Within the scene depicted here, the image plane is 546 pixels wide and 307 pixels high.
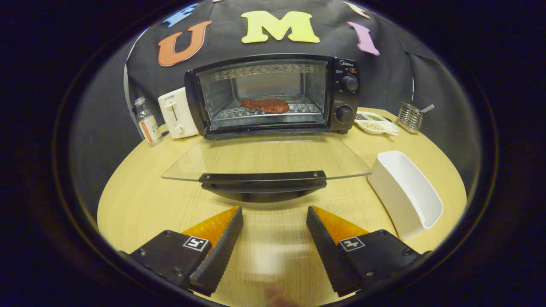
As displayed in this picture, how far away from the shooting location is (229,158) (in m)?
0.237

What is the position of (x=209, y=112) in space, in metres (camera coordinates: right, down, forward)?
(-0.147, -0.107, 0.262)

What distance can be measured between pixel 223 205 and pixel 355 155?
24.0cm

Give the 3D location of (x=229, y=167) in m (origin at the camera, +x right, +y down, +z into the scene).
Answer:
(-0.077, 0.022, 0.216)

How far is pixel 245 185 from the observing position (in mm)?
132

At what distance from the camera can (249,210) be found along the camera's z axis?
0.148 meters

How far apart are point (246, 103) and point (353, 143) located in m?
0.269

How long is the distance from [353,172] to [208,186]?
8.25 inches

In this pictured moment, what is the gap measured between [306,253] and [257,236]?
0.178 feet

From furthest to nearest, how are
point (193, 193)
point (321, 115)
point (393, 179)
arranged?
point (321, 115), point (193, 193), point (393, 179)

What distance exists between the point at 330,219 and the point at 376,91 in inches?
31.88

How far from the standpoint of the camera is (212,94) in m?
0.266

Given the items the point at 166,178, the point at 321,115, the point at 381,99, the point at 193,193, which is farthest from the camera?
the point at 381,99

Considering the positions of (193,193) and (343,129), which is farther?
(343,129)

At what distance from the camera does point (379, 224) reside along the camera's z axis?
0.113 metres

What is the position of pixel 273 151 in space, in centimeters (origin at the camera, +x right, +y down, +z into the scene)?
(-0.7, -0.9, 25.4)

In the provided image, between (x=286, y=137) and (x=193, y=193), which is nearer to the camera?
(x=193, y=193)

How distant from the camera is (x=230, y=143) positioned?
28.6cm

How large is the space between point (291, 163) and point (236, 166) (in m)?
0.091

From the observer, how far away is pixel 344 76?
18.9 centimetres

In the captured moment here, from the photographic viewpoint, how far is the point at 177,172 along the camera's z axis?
0.670ft

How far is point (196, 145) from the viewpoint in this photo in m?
0.287

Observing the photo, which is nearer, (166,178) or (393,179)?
(393,179)
